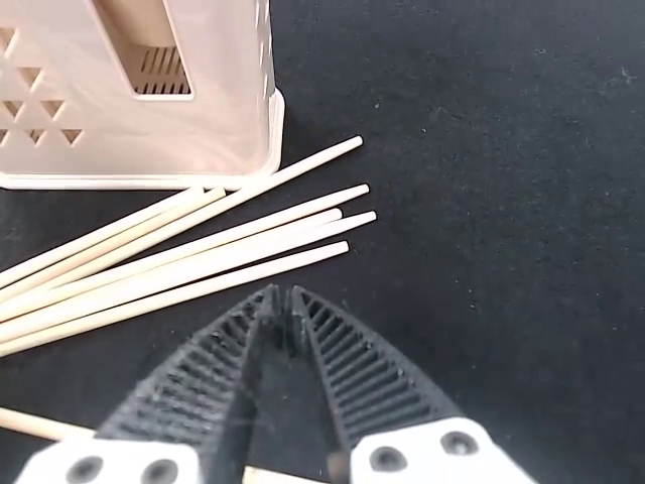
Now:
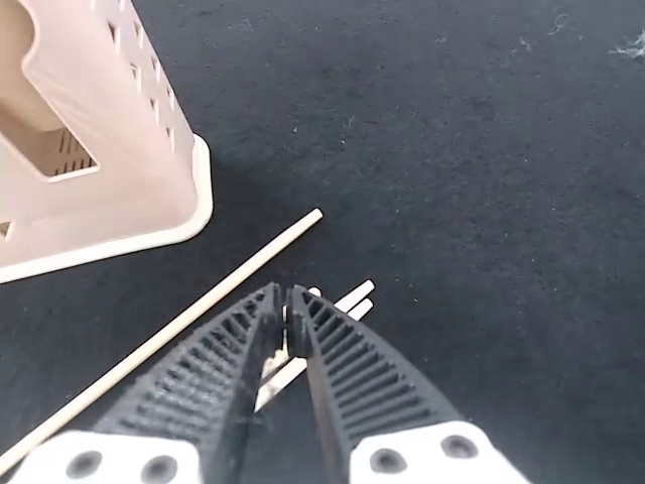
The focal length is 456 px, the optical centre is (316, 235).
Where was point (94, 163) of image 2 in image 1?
[187, 91]
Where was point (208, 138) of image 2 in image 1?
[285, 92]
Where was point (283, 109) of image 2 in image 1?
[367, 81]
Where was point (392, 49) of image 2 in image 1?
[489, 48]
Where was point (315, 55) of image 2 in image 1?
[409, 35]
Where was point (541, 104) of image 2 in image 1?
[631, 140]
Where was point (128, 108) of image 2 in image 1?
[242, 42]
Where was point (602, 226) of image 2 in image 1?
out of view
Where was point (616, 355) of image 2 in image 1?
out of view
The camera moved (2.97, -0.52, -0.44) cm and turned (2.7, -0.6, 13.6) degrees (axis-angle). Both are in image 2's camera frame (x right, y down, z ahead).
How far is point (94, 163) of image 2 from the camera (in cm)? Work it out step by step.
Same point in image 1: (187, 91)
Lens distortion: small
Corrected for the turn = (187, 91) rotated by (-2.7, 0.6, -13.6) degrees = (166, 148)
Shift in x = 166 − 94 = 72 px
Pixels from centre = 166 − 316 = -150 px
Depth = (focal length × move right − pixels from centre × move ahead) / shift = (456 × 2.97 − (-150) × (-0.44)) / 72 = (1354.32 − 66) / 72 = 1288.32 / 72 = 17.9 cm
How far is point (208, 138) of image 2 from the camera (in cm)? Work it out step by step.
Same point in image 1: (285, 92)
Lens distortion: small
Corrected for the turn = (285, 92) rotated by (-2.7, 0.6, -13.6) degrees = (260, 126)
Shift in x = 260 − 208 = 52 px
Pixels from centre = 260 − 316 = -56 px
Depth = (focal length × move right − pixels from centre × move ahead) / shift = (456 × 2.97 − (-56) × (-0.44)) / 52 = (1354.32 − 24.64) / 52 = 1329.68 / 52 = 25.6 cm
